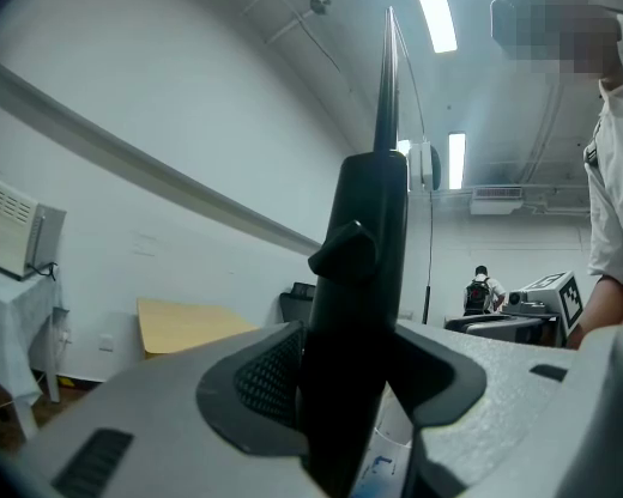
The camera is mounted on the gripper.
Quick one: depth of the spot at <194, 314>? -> 1.02 m
Say the depth of the spot at <461, 125>. -> 1.64 m
How far is the spot at <412, 246> from me, looking through this camera? -> 3.58 m
What's the distance to the spot at <231, 204> from the camera position? -> 1.29 m
Please determine how far apart the spot at <461, 125> and the spot at <412, 115> are. -> 0.75 m
